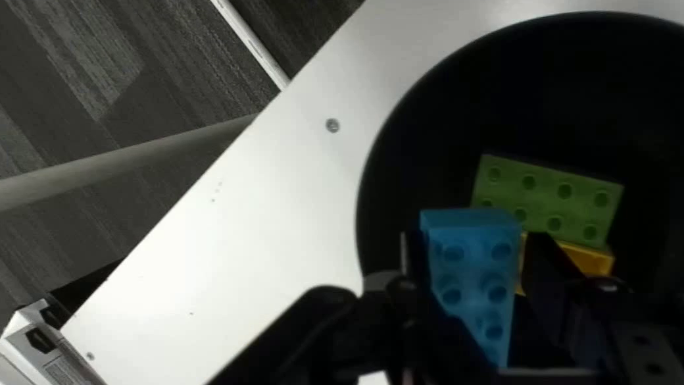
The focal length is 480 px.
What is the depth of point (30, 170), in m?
1.51
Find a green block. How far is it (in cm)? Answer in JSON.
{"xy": [550, 198], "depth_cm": 22.3}
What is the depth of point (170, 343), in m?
0.37
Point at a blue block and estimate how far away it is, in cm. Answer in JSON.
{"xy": [474, 261], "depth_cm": 16.3}
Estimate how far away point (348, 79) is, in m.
0.26
